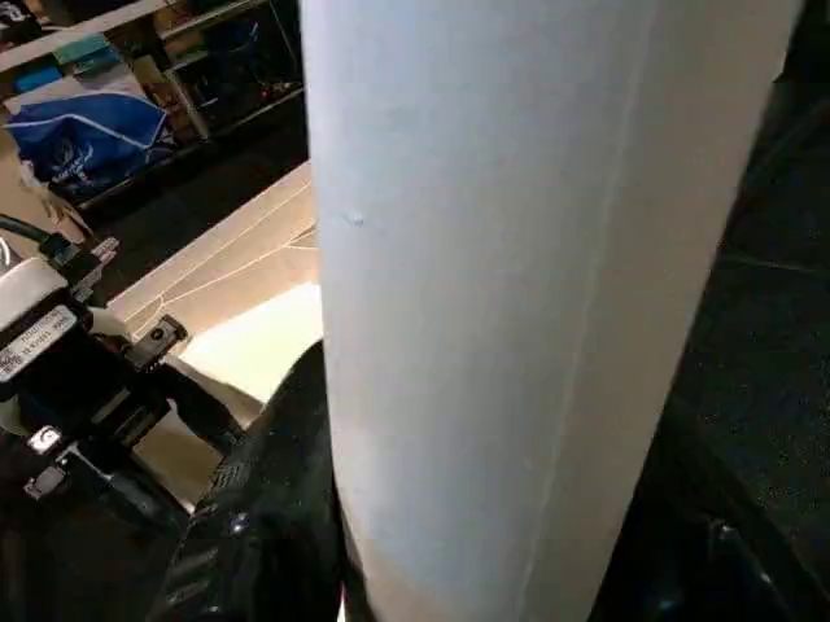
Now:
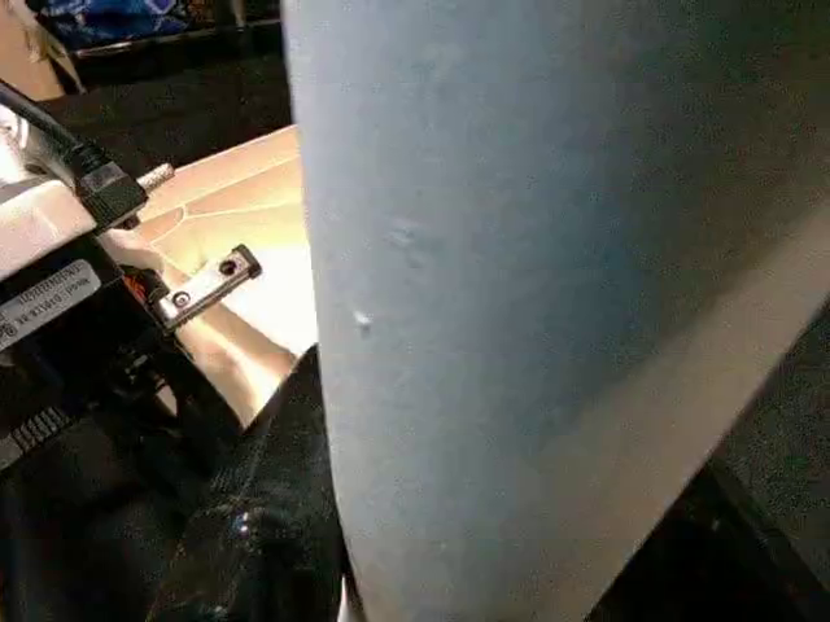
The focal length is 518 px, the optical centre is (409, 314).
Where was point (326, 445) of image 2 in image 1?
on the gripper
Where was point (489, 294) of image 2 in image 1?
out of view
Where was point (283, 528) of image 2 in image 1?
on the gripper
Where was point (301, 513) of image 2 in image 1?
on the gripper
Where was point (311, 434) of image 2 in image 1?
on the gripper
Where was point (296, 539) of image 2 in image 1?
on the gripper
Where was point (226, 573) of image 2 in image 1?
on the gripper
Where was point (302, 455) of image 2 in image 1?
on the gripper
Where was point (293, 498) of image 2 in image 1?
on the gripper
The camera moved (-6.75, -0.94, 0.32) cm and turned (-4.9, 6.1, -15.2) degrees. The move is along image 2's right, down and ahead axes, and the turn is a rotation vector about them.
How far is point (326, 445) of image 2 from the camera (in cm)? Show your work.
In image 1: it moves with the camera, so can't triangulate
Estimated depth ≈ 7.3 cm
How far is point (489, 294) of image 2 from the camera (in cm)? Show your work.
In image 1: out of view, so can't triangulate
Estimated depth ≈ 4.7 cm
